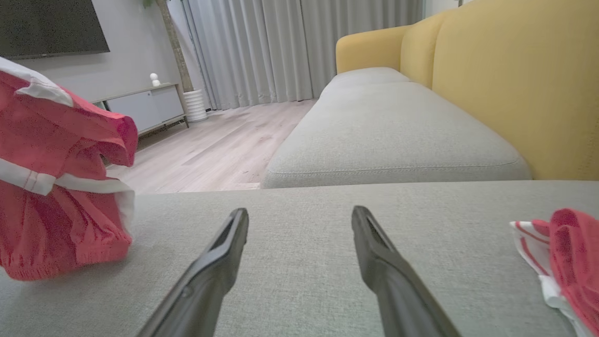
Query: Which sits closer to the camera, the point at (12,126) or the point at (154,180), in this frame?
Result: point at (12,126)
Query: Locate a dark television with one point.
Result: (31,18)
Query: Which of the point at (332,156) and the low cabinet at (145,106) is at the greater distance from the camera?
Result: low cabinet at (145,106)
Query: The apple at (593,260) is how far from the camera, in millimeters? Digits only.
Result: apple not visible
